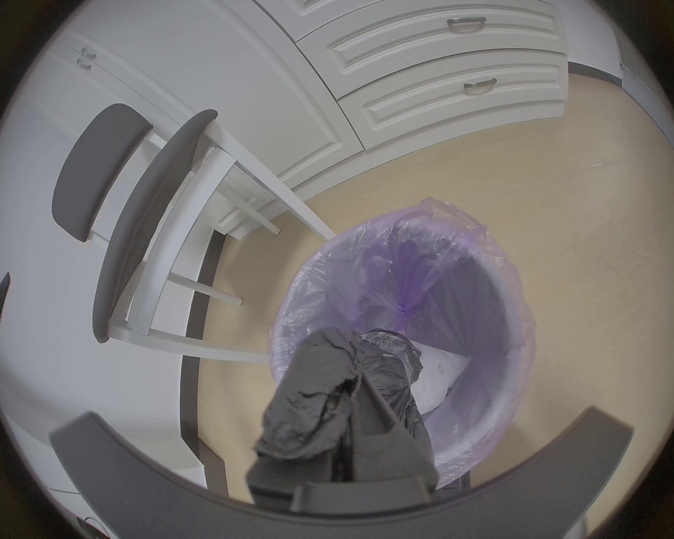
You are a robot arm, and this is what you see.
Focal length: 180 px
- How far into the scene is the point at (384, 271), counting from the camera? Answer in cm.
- 19.7 centimetres.
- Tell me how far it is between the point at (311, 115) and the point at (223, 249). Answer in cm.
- 93.3 centimetres.
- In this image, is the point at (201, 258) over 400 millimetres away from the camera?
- Yes.
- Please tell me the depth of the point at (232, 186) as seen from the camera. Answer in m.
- 0.616 metres.
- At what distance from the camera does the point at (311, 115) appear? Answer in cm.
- 41.1 centimetres.
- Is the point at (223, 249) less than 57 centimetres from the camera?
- No.
